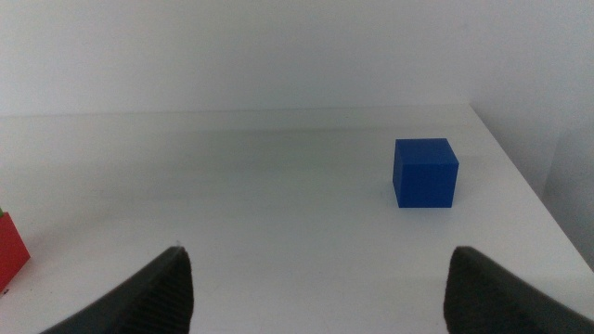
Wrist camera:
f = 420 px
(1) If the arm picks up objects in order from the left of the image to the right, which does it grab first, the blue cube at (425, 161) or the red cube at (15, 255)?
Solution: the red cube
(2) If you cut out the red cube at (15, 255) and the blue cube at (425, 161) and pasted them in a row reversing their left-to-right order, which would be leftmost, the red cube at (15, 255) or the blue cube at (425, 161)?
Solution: the blue cube
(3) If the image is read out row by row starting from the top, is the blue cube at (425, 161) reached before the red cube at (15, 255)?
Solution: yes
